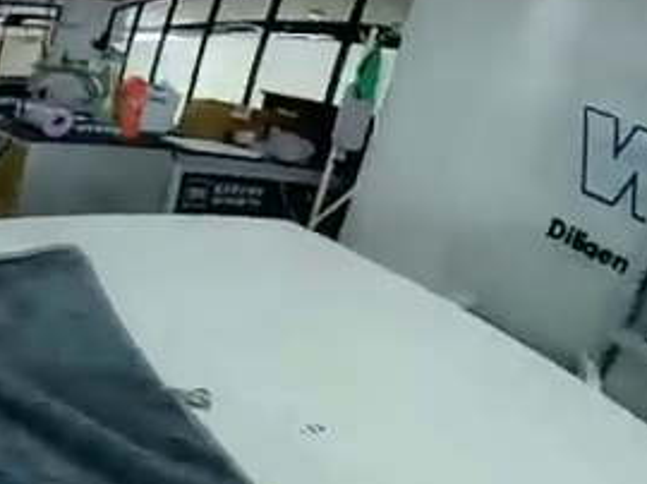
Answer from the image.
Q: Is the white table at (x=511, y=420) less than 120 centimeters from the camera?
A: yes
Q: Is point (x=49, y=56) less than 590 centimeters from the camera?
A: yes
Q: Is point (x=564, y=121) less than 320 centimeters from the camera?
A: yes
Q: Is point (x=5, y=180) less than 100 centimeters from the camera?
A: no
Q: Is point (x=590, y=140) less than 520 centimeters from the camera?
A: yes
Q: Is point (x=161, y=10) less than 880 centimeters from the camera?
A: yes
